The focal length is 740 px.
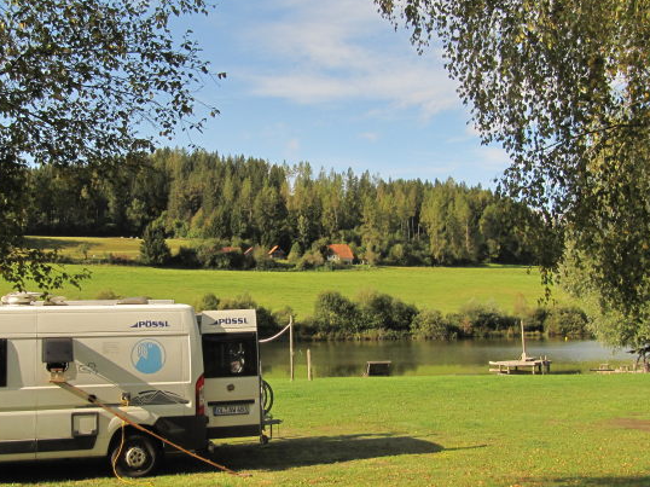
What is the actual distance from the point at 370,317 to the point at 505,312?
12.1 m

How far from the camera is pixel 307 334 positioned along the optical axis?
61.3m

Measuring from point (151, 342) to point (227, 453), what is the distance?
279cm

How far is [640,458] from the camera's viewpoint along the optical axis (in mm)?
12090

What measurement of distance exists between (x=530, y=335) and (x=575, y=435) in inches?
2050

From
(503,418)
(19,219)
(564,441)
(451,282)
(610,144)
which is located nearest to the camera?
(19,219)

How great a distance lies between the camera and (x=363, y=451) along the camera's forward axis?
12.9 m

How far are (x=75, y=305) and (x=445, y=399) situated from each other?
39.3 feet

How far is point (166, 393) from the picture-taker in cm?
1135

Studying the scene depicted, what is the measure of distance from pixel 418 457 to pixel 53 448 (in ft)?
18.8

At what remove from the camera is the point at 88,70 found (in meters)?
5.84

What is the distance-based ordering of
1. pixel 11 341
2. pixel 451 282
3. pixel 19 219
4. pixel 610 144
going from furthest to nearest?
1. pixel 451 282
2. pixel 11 341
3. pixel 610 144
4. pixel 19 219

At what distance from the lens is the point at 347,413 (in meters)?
17.5

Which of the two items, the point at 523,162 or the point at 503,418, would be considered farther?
the point at 503,418

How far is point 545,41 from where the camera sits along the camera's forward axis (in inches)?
265

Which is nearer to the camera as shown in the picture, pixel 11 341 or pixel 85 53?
pixel 85 53

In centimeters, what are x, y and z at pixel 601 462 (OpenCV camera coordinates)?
(420, 334, 1175)

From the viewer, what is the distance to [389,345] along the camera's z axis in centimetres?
5693

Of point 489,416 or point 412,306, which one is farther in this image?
point 412,306

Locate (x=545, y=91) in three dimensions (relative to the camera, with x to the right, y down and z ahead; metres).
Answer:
(2.12, -1.47, 7.31)

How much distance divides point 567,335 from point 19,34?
2305 inches

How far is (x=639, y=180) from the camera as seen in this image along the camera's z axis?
6.75 m

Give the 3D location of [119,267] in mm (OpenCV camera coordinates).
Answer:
(-19946, 2345, 70675)
